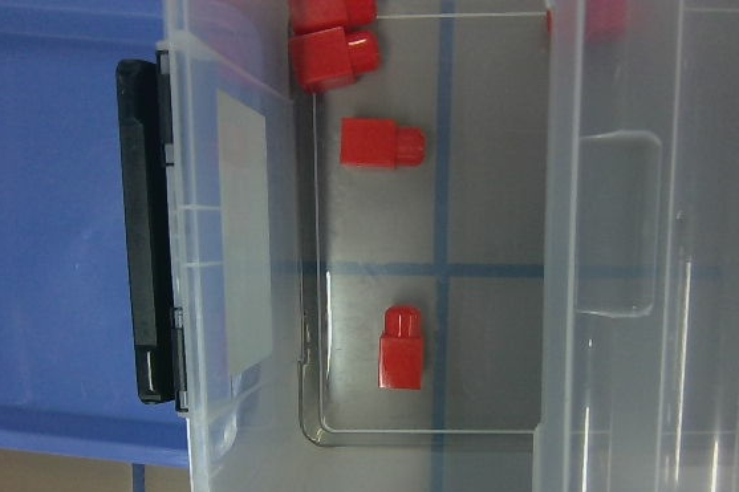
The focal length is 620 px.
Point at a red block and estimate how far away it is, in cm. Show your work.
Position in the image: (402, 348)
Endpoints: (400, 389), (403, 307)
Size in the image = √((403 - 400)² + (389 - 307)²) = 82 px
Actual size ≈ 5.8 cm
Distance = focal length × actual size / size in the image = 620 × 5.8 / 82 = 43.9 cm
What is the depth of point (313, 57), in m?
0.412
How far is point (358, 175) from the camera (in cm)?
45.1
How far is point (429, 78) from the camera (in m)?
0.438
